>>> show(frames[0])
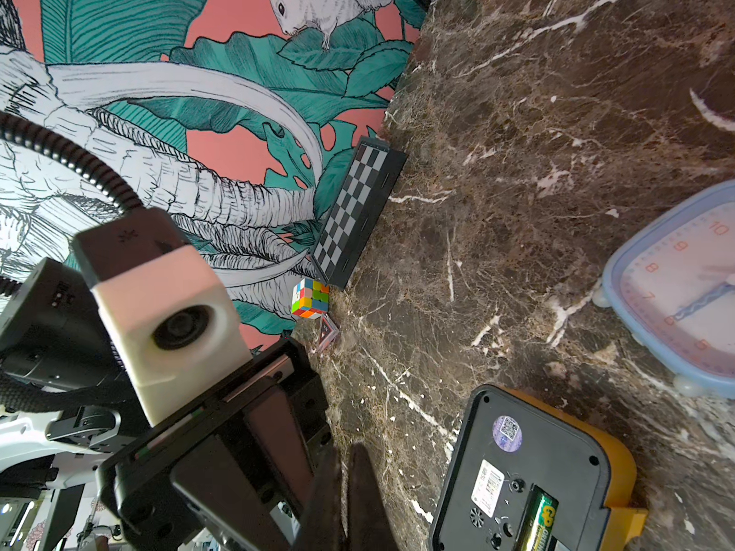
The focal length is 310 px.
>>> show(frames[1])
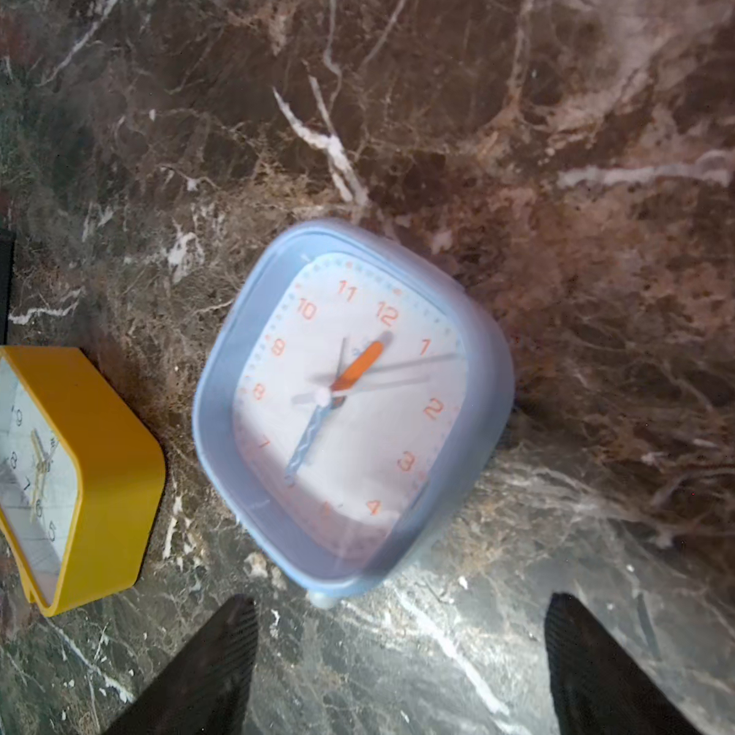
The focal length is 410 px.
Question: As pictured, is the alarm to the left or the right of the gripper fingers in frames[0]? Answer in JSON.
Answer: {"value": "right"}

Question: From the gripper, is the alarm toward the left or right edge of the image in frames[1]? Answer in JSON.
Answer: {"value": "left"}

